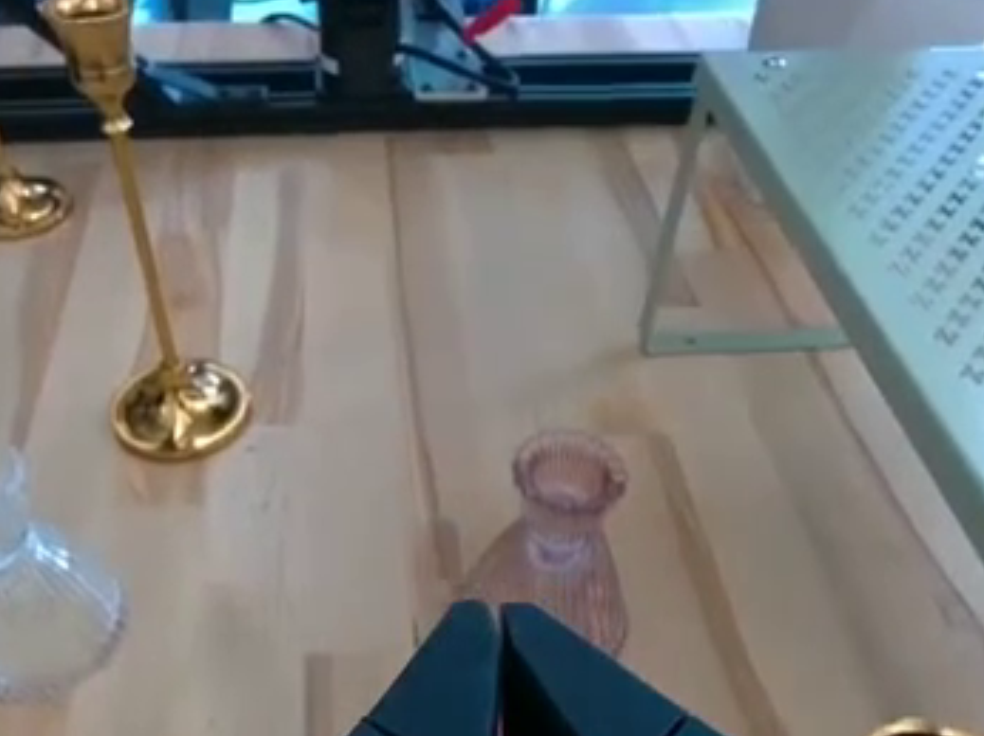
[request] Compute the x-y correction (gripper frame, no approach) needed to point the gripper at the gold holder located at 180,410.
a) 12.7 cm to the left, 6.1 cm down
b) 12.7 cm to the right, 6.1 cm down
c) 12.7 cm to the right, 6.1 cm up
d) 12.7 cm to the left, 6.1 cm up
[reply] a)
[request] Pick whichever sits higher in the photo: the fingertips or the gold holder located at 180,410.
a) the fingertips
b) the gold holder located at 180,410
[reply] b)
